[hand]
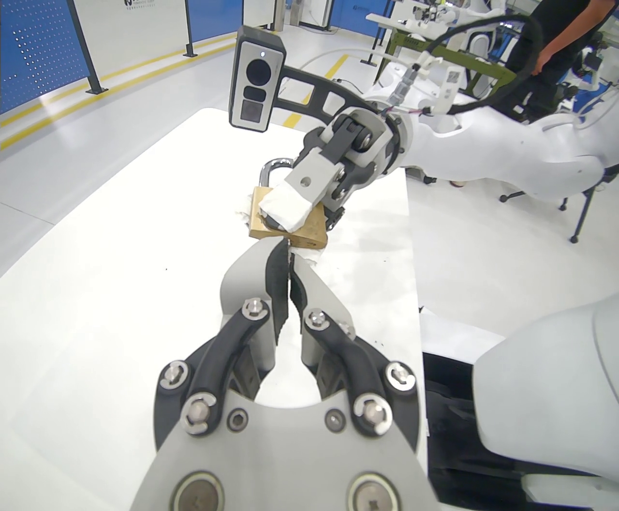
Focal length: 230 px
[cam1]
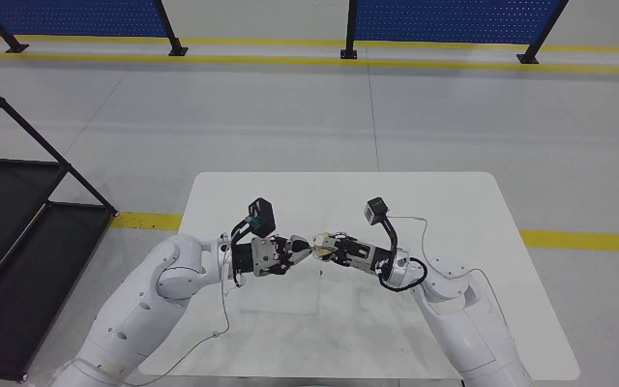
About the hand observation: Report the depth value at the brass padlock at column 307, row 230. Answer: about 13.1 centimeters
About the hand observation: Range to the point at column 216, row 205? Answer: about 42.6 centimeters
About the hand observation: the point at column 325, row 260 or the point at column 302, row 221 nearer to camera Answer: the point at column 302, row 221
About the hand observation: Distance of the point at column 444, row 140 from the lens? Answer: about 24.8 centimeters
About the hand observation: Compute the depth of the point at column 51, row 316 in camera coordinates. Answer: about 26.8 centimeters
